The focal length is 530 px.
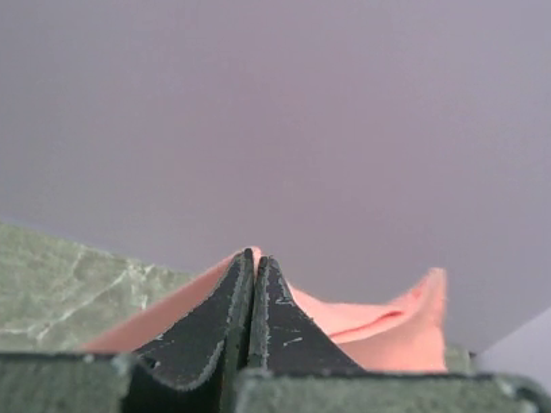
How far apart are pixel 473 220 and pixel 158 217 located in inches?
18.01

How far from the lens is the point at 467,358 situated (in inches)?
40.93

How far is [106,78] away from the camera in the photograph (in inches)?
23.11

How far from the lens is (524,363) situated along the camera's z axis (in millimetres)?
964

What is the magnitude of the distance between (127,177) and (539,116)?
524 mm

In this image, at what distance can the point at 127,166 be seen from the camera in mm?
678

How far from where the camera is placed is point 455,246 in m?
0.82

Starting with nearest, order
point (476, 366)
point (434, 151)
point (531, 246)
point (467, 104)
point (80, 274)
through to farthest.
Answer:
point (467, 104) → point (434, 151) → point (80, 274) → point (531, 246) → point (476, 366)

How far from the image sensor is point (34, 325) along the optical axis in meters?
0.67

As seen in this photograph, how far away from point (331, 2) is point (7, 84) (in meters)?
0.37

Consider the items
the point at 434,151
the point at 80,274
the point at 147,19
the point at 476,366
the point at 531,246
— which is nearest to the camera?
the point at 147,19

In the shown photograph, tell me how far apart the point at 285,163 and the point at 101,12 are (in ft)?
0.92

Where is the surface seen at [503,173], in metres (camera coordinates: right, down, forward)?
(0.308, -0.045, 0.710)

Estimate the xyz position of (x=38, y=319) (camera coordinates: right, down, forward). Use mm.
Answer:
(-302, 144, 673)

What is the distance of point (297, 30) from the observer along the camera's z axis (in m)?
0.55

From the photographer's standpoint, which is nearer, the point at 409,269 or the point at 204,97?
the point at 204,97

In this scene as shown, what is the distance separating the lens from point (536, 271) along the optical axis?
87.4 centimetres

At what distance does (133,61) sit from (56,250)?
1.054ft

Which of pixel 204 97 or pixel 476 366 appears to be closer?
pixel 204 97

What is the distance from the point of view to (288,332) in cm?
9.1

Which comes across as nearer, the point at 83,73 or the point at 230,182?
the point at 83,73

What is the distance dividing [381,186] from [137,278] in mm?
379

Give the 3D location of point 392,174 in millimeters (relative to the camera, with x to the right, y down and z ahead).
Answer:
(156, -42, 705)
